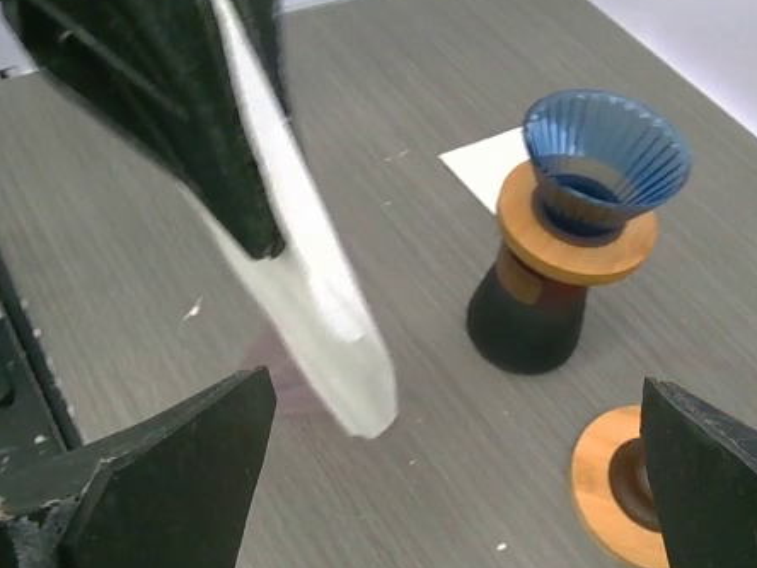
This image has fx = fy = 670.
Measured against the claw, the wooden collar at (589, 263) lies right.
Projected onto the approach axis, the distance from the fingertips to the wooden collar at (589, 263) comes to 18.9 centimeters.
